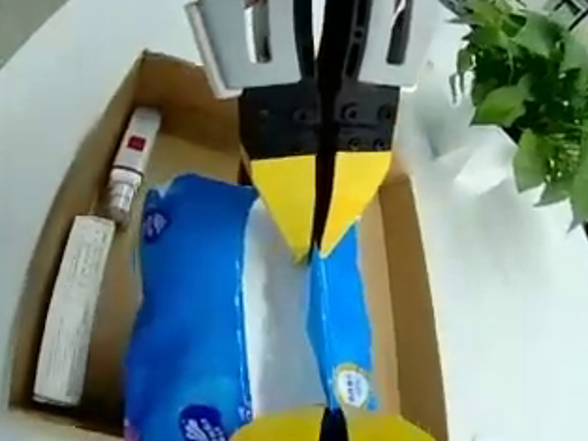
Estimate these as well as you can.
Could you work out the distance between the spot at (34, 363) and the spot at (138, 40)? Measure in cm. Somewhere around 40.6 centimetres.
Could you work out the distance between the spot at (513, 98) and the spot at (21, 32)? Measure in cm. Somewhere around 187.5 centimetres.
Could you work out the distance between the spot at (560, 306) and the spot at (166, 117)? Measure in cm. Somewhere around 67.7 centimetres.
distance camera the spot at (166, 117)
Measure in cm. 36.0 centimetres, roughly.
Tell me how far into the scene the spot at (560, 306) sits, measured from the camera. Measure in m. Approximately 0.572 metres.
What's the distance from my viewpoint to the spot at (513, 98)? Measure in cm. Roughly 40.4 centimetres from the viewpoint.
